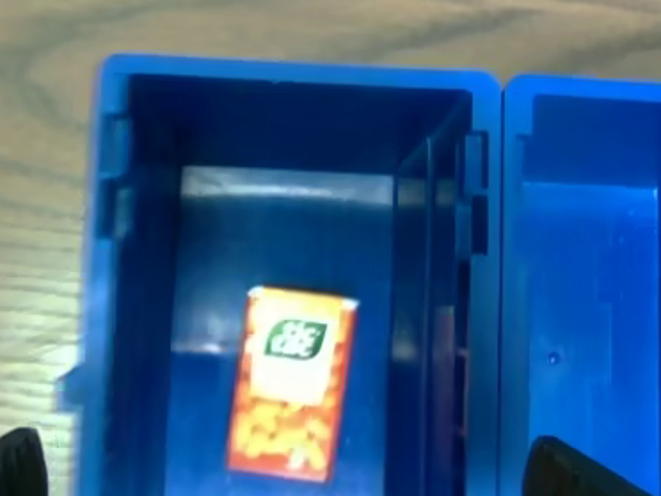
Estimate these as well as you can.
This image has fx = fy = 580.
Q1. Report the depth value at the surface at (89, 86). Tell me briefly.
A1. 21.6 centimeters or so.

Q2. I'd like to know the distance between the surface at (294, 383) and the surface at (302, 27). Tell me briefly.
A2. Best guess: 13.7 centimeters.

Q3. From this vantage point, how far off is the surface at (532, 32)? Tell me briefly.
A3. Looks like 23.8 centimeters.

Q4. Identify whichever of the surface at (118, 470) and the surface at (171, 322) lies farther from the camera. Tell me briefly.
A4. Farther: the surface at (171, 322)

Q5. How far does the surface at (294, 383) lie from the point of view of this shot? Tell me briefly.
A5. Looks like 18.7 centimeters.

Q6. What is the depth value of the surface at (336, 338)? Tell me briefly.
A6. Roughly 18.9 centimeters.

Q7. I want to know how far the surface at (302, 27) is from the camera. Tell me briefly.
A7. Looks like 22.8 centimeters.

